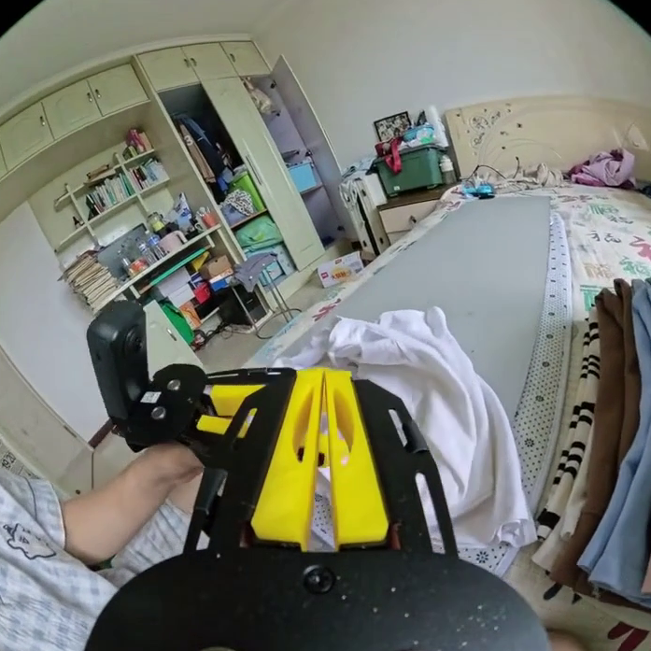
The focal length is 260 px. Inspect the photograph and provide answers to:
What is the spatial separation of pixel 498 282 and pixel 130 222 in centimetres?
362.5

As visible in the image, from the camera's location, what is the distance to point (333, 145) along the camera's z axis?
121.03 inches

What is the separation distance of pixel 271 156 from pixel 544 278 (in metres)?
3.397

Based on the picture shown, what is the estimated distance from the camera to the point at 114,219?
97.70 inches

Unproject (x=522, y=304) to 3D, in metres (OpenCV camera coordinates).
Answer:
(0.483, -0.073, 0.554)

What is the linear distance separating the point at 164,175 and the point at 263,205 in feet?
4.413

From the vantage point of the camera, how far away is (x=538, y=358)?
1.351ft

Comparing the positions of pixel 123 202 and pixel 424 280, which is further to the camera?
pixel 123 202

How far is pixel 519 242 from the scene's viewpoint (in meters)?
0.841

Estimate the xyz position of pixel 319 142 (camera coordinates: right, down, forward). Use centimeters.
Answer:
(-6.8, -246.1, 316.3)

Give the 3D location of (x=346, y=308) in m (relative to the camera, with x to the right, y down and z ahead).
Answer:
(0.067, -0.057, 0.873)

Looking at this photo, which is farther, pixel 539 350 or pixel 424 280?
pixel 424 280

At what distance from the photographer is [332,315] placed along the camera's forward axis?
866 millimetres

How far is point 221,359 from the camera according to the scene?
2804 mm

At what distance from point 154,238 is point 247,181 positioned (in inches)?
50.54

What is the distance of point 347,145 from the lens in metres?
2.986

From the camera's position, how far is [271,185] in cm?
310.2

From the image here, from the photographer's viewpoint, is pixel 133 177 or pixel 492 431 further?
pixel 133 177

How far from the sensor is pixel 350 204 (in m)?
2.891

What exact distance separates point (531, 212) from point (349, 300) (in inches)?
44.76

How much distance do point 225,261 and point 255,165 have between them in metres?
1.246

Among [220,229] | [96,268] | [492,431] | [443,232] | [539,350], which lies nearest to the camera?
[492,431]

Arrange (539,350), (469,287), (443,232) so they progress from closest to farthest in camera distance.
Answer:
(539,350)
(469,287)
(443,232)
